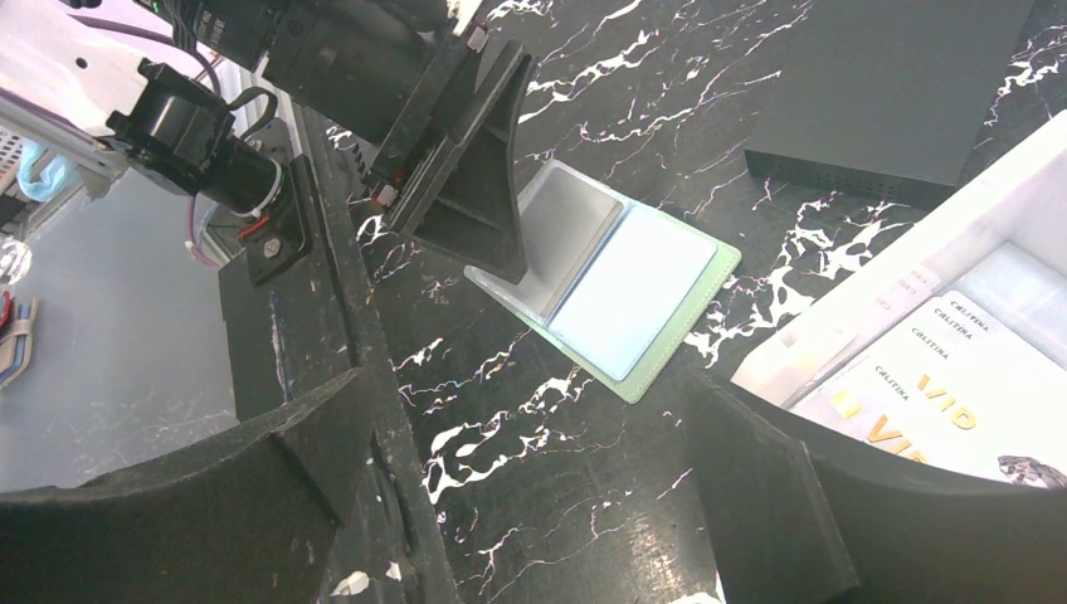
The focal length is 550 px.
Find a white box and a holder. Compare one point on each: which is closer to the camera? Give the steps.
White box: at (867, 302), depth ≈ 20.2 cm
Holder: at (617, 283), depth ≈ 32.8 cm
Comparison: 20.2 < 32.8
Closer to the camera: white box
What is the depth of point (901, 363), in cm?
24.7
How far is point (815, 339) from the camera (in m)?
0.204
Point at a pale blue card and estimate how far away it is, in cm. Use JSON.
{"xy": [1024, 287], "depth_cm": 23.8}
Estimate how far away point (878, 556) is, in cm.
6.5
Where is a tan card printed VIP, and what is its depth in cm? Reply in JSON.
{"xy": [925, 389], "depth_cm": 24.0}
